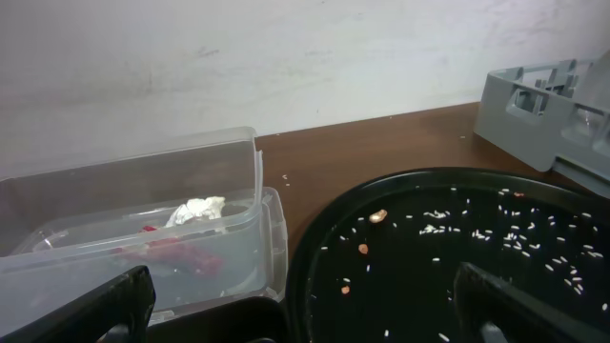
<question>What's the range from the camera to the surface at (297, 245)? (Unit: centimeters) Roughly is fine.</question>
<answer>33 centimeters.</answer>
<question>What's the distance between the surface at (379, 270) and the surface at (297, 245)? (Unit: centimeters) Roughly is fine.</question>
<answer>9 centimeters.</answer>
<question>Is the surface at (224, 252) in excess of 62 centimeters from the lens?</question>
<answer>No.</answer>
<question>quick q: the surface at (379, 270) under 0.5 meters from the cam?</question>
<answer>Yes.</answer>
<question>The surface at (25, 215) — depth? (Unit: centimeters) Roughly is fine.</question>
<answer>39 centimeters.</answer>
